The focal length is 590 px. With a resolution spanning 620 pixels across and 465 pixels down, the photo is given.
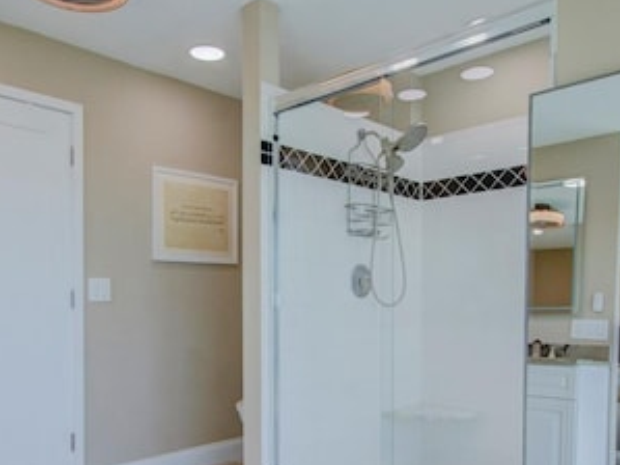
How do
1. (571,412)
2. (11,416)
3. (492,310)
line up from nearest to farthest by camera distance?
(571,412) < (11,416) < (492,310)

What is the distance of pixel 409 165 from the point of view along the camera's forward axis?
3.54 metres

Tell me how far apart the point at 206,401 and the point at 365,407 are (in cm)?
111

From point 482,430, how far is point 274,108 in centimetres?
207

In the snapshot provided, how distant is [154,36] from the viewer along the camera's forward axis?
3087 millimetres

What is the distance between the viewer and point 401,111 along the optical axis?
10.7 ft

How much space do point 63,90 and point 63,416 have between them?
5.67 feet

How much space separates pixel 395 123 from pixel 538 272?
1.64 metres

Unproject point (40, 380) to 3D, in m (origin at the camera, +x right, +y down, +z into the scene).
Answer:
(-1.40, 0.77, 2.89)

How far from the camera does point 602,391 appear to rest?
5.39ft

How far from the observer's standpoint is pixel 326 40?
128 inches

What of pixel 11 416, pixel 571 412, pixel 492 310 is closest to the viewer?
pixel 571 412

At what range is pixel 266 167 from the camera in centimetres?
277

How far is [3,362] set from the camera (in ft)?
9.08

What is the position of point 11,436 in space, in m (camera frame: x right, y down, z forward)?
(-1.49, 1.02, 2.76)

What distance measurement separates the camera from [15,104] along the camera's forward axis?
9.63ft

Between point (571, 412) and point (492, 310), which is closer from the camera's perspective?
point (571, 412)

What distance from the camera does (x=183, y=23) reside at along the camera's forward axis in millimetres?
2966

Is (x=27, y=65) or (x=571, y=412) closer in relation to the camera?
(x=571, y=412)

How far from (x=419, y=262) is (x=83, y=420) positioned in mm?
2122

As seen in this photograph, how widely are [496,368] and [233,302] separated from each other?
1.70 m

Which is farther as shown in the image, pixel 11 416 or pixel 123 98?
pixel 123 98

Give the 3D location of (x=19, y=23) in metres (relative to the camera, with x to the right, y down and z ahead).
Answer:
(-1.45, -1.03, 2.95)
